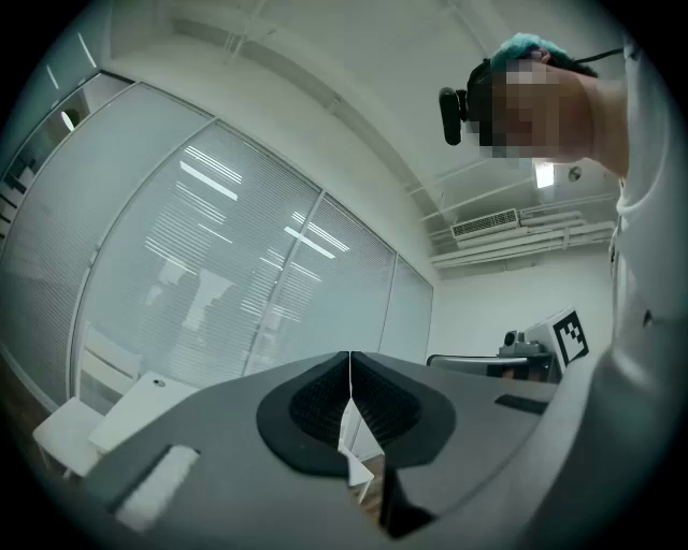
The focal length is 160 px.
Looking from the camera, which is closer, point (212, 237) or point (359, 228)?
point (212, 237)

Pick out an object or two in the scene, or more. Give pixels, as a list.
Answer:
- window blinds [237, 269]

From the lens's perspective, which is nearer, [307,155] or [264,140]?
[264,140]

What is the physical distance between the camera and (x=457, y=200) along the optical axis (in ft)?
6.229

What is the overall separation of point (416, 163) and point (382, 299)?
1679mm

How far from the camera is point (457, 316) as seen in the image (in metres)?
2.145

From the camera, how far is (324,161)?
132.0 cm

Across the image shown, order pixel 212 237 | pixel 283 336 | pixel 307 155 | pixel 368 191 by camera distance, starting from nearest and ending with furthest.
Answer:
1. pixel 212 237
2. pixel 283 336
3. pixel 307 155
4. pixel 368 191

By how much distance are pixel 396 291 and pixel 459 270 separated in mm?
1626

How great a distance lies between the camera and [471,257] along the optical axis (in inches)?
80.27

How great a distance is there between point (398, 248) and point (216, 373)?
6.513ft

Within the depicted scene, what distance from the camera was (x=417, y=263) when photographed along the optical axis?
212.5 centimetres

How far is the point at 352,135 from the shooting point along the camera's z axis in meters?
1.625

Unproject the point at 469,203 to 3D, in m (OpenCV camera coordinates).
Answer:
(1.783, -1.018, 1.893)

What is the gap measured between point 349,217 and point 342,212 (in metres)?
0.091

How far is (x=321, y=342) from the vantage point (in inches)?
43.96

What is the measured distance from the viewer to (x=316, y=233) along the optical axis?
1.219m

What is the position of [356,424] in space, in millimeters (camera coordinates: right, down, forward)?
(95, 1289, 1086)
